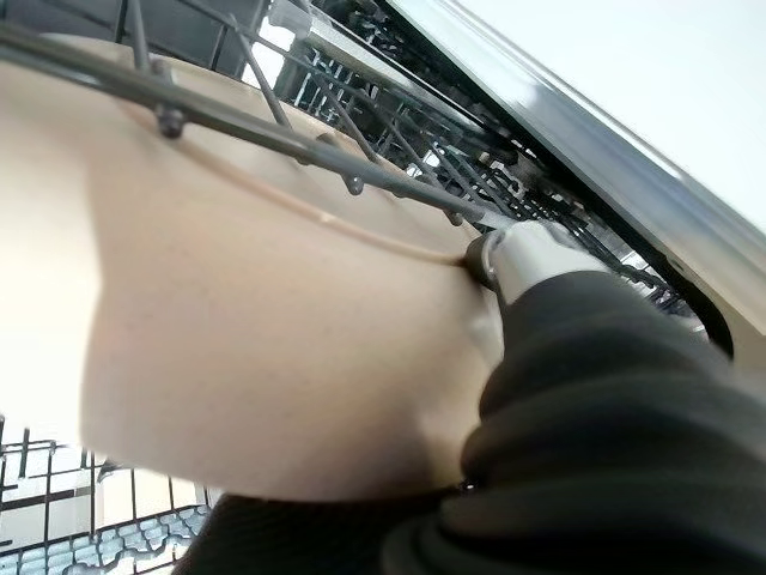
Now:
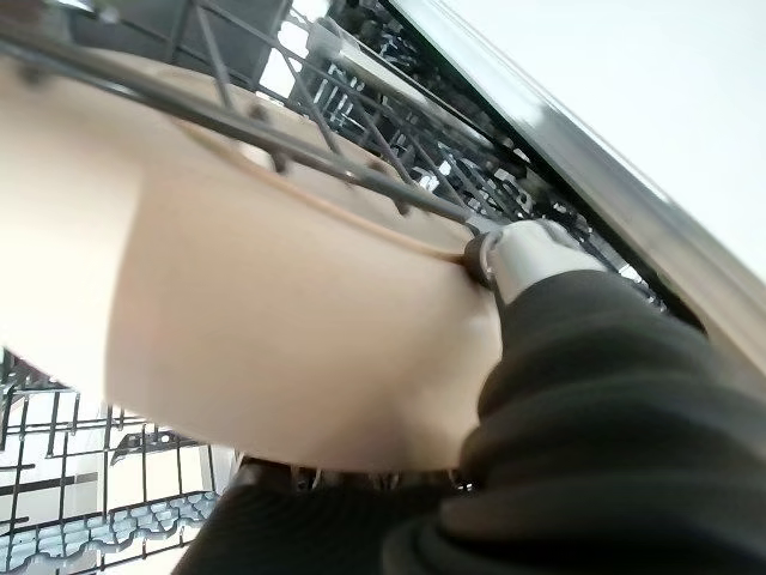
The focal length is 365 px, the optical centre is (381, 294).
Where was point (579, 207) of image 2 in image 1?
[579, 193]
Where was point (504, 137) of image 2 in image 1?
[499, 125]
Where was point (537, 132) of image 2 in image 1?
[532, 113]
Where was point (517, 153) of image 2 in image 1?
[512, 141]
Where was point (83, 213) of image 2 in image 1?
out of view
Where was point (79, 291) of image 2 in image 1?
out of view
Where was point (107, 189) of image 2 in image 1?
out of view
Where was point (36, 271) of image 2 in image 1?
out of view
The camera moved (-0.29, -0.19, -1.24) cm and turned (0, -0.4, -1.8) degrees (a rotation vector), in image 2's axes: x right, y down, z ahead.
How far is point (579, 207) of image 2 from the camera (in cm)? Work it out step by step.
Match in image 1: (579, 193)
Lens distortion: small
Without the rotation = (579, 193) rotated by (0, 0.4, 1.8) degrees = (585, 199)
Parallax in y = 199 − 207 = -8 px, too small to triangulate
Depth ≈ 21.3 cm
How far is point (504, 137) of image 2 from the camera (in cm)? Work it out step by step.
Match in image 1: (499, 125)
Lens distortion: small
Without the rotation = (499, 125) rotated by (0, 0.4, 1.8) degrees = (507, 128)
Parallax in y = 128 − 137 = -9 px, too small to triangulate
Depth ≈ 24.7 cm
